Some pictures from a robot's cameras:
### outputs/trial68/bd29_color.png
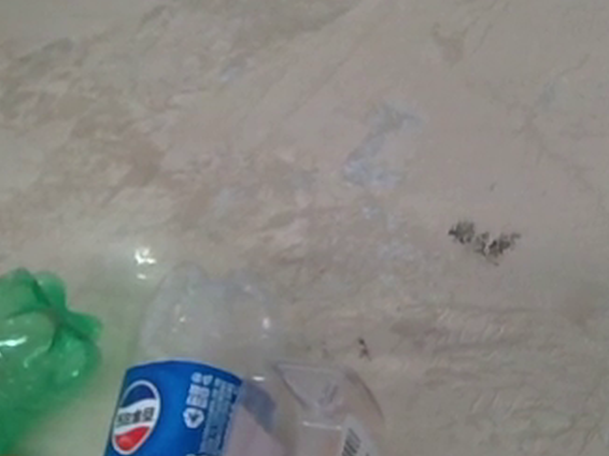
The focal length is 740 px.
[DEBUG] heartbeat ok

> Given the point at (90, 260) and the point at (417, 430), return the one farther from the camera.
The point at (90, 260).
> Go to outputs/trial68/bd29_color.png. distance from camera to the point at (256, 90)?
About 43.4cm.
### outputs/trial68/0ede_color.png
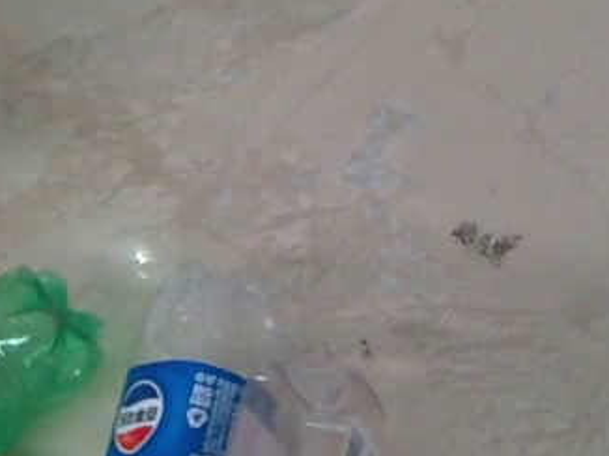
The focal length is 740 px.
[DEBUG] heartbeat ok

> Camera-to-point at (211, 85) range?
About 44.9cm.
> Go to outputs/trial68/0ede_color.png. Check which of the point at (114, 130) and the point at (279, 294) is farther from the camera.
The point at (114, 130).
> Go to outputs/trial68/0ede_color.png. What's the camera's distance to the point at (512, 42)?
About 40.0cm.
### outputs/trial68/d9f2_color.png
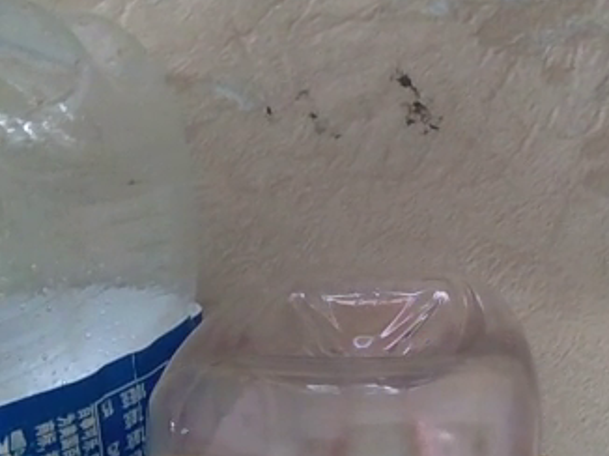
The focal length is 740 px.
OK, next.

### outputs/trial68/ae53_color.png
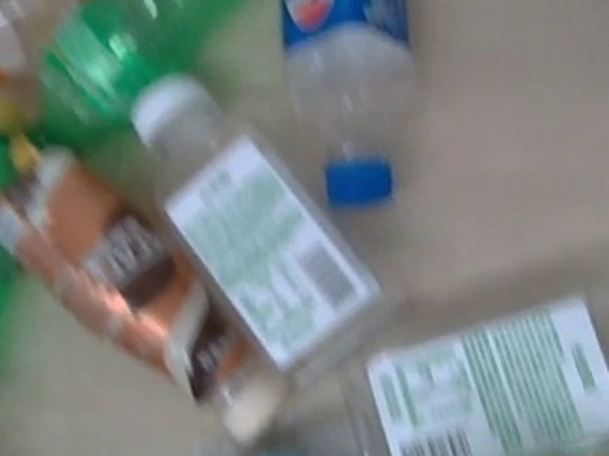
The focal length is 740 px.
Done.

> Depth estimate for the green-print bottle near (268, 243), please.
About 33.0cm.
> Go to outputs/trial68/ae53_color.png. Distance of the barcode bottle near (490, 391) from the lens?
About 29.2cm.
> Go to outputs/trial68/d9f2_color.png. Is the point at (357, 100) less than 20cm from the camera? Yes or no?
Yes.
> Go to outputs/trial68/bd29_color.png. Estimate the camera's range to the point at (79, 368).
About 31.1cm.
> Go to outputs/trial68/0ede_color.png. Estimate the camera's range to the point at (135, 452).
About 26.1cm.
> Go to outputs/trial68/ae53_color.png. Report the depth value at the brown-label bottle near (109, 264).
About 33.7cm.
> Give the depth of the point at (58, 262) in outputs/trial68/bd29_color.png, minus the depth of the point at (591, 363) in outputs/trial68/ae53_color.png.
12.1cm.
